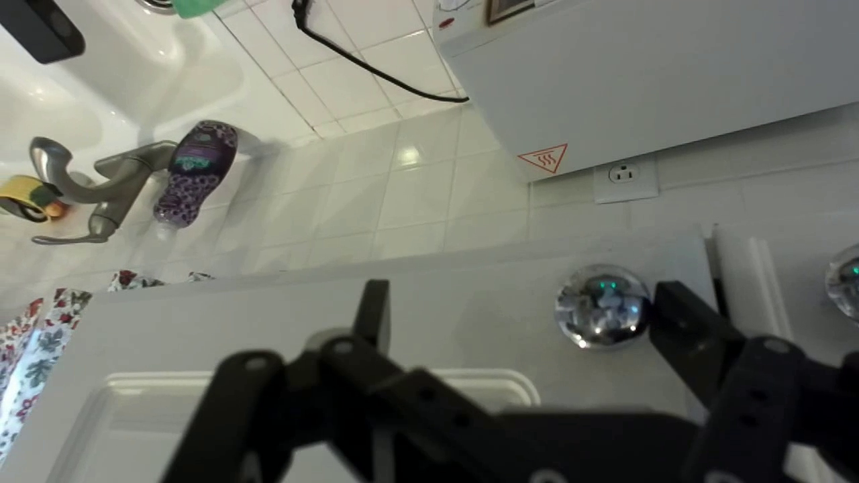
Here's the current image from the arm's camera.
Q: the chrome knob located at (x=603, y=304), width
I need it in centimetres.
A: 3.1 cm.
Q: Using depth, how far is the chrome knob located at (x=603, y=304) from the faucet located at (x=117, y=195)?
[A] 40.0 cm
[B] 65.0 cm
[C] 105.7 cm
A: [C] 105.7 cm
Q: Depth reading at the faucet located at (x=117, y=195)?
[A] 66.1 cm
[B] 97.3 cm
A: [B] 97.3 cm
